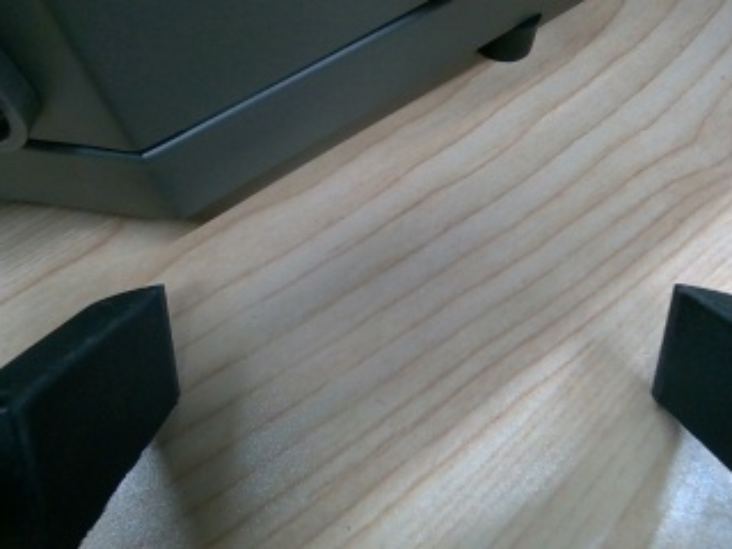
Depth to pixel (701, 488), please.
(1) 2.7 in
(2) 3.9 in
(2) 3.9 in
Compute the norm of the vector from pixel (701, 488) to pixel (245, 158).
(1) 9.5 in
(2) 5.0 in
(2) 5.0 in
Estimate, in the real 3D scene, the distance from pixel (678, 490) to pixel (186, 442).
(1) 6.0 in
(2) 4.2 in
(2) 4.2 in
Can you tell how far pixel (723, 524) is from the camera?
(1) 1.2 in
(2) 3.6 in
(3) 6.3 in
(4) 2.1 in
(2) 3.6 in
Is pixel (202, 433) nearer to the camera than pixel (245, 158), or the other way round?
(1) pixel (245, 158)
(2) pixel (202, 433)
(2) pixel (202, 433)
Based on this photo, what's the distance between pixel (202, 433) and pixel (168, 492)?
0.5 in
